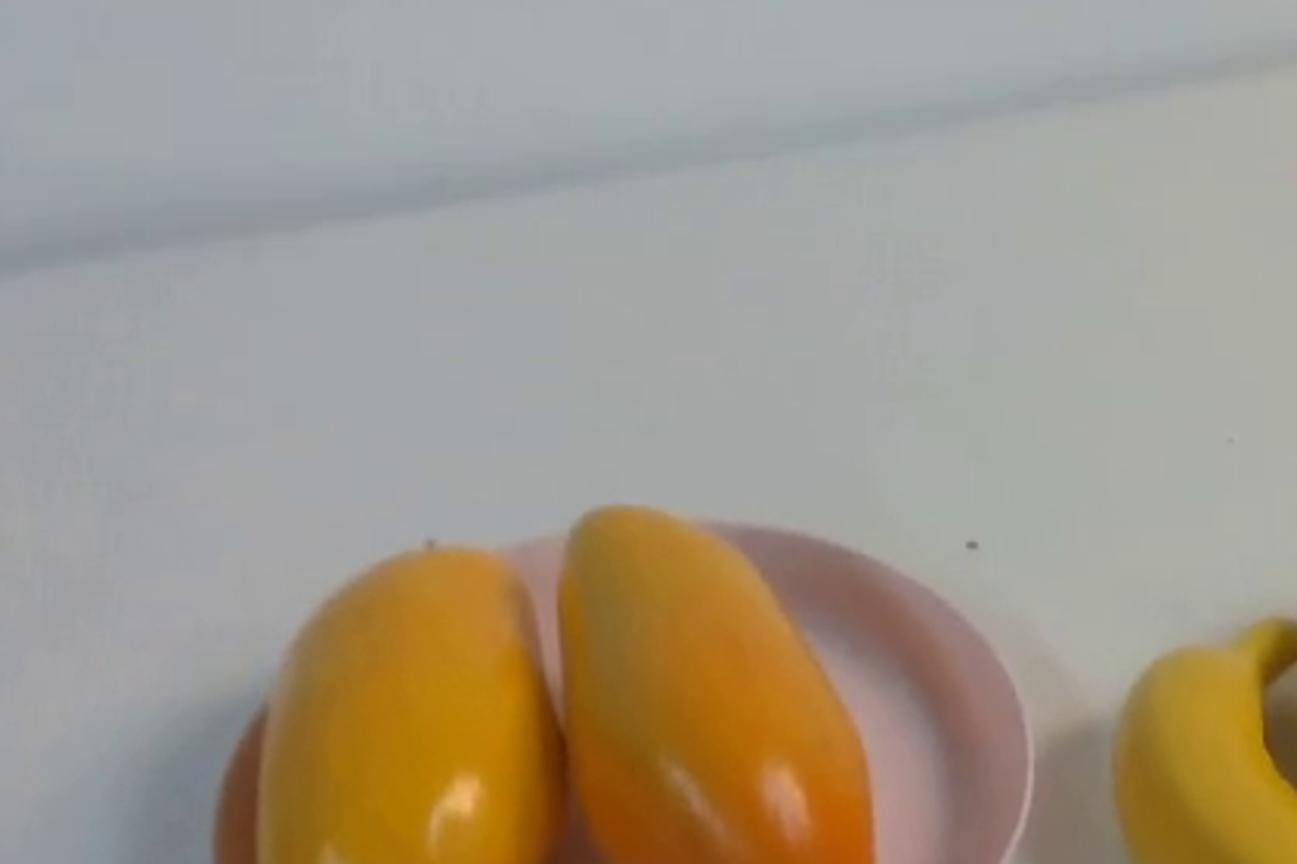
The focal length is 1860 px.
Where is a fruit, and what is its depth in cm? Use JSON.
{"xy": [410, 785], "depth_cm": 37.3}
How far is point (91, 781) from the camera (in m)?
0.46
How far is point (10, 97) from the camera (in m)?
0.63
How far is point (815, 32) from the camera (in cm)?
72.3
